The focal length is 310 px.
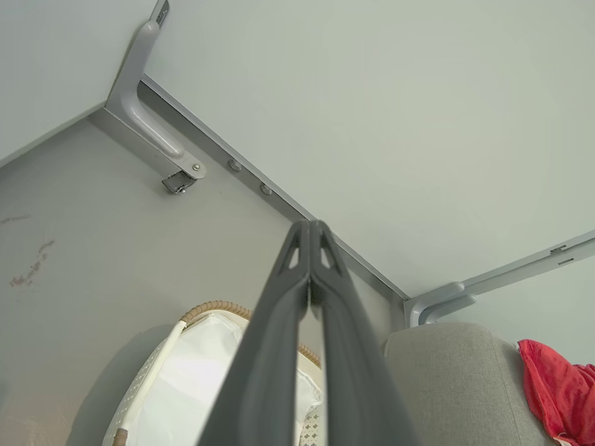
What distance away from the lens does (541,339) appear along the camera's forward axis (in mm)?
960

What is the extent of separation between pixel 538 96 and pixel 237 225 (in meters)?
0.636

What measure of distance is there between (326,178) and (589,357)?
3.658 ft

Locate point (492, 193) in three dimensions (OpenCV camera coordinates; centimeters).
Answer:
(43.0, -6.6, 65.2)

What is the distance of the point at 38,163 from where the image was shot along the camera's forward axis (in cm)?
47.6

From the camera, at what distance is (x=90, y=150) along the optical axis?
21.51 inches

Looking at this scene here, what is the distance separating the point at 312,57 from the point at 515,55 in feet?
1.100

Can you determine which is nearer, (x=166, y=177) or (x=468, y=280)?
(x=166, y=177)

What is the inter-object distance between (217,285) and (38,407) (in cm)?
30.8

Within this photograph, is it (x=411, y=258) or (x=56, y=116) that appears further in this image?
(x=411, y=258)

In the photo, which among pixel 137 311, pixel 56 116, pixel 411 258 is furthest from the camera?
pixel 411 258

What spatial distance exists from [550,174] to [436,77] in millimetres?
329

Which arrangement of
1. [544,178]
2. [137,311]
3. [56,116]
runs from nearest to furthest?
1. [56,116]
2. [137,311]
3. [544,178]

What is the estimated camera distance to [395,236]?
2.576ft

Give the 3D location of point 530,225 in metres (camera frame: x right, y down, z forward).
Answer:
(0.548, 0.005, 0.689)

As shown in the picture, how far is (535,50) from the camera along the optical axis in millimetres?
453

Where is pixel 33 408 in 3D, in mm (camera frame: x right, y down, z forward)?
(-313, 221, 349)

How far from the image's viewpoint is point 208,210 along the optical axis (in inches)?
26.32

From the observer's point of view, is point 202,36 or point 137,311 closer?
point 137,311

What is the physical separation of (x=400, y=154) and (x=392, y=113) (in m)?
0.092

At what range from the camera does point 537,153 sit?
22.57 inches

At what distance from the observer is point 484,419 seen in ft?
1.519

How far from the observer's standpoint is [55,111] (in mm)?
399
